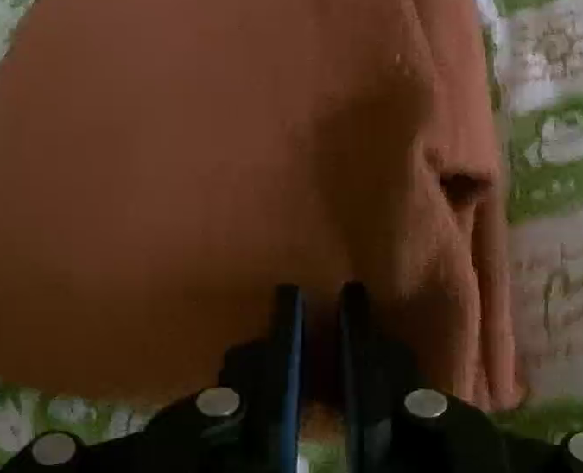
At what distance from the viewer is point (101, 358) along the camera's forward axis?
0.154 metres

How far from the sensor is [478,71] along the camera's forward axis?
0.135 meters

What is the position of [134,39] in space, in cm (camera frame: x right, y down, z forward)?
(-6.5, -7.9, 20.0)

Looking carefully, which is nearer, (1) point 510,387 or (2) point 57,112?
(1) point 510,387

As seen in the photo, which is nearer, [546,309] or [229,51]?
[546,309]

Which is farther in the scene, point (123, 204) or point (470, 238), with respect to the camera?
point (123, 204)

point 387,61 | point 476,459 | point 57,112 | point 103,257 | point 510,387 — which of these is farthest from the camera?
point 57,112

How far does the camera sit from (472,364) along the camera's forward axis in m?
0.104

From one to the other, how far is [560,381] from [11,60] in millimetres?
268

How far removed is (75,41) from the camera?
21.7cm

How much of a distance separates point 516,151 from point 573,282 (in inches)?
1.91

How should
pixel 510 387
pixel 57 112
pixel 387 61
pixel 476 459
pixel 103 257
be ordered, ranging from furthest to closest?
pixel 57 112
pixel 103 257
pixel 387 61
pixel 510 387
pixel 476 459

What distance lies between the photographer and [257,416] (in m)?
0.085

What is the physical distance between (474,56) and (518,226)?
50mm

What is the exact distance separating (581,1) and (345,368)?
0.164 metres

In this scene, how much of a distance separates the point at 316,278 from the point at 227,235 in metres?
0.030

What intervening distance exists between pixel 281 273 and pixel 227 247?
18mm

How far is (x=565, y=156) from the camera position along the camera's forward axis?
139 millimetres

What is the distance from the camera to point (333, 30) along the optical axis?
157mm

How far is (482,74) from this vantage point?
0.136 meters

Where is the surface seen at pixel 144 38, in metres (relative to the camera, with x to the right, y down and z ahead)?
(-0.060, -0.078, 0.198)

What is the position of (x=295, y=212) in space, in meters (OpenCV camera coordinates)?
(0.001, -0.006, 0.142)

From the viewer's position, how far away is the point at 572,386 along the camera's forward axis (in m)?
0.109
